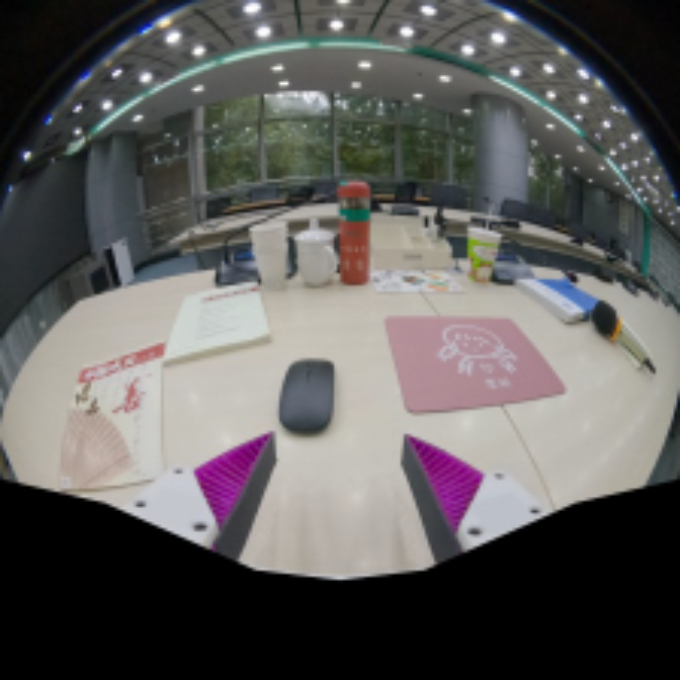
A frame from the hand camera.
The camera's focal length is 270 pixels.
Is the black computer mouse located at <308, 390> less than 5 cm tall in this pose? yes
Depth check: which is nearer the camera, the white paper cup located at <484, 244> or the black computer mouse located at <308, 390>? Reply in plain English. The black computer mouse, I think.
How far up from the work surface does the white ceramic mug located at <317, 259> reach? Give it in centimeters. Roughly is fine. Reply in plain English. Its top is 12 cm up.
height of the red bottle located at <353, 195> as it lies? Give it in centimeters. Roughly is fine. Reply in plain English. Its top is 21 cm up.
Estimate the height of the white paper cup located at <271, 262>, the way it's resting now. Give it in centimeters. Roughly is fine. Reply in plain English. Its top is 9 cm up.
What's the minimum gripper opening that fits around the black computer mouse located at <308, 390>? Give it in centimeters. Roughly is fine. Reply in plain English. Best guess: 5 cm.
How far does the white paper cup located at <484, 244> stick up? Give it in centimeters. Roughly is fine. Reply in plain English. It stands 13 cm high.
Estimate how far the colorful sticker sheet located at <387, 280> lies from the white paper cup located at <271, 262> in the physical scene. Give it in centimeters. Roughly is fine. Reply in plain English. Looks like 26 cm.
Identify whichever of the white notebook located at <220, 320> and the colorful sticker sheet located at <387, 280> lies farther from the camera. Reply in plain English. The colorful sticker sheet sits farther back.
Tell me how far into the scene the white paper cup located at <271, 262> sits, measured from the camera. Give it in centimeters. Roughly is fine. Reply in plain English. Roughly 52 cm from the viewpoint.
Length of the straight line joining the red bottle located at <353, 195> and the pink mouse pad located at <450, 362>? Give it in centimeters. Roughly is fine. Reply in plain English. That's roughly 36 cm.
